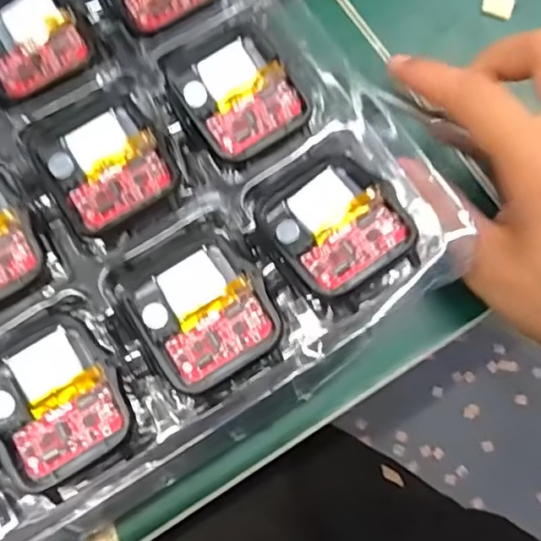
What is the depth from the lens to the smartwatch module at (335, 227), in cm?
17.9
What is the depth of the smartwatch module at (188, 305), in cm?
17.7
